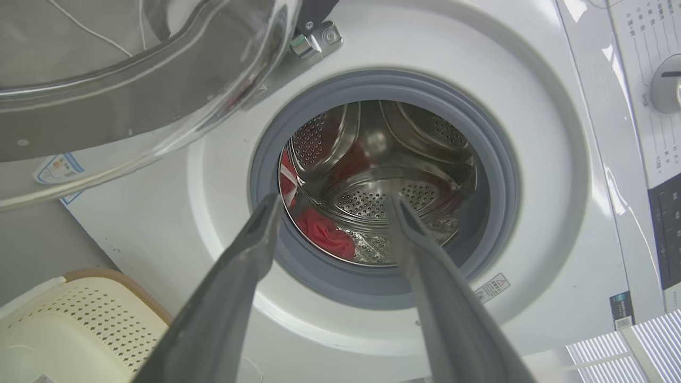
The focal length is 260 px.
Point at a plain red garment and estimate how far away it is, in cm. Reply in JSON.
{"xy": [330, 238], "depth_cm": 54.6}
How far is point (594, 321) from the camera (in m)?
0.333
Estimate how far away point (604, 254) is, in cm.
29.9
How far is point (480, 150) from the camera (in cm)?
29.5
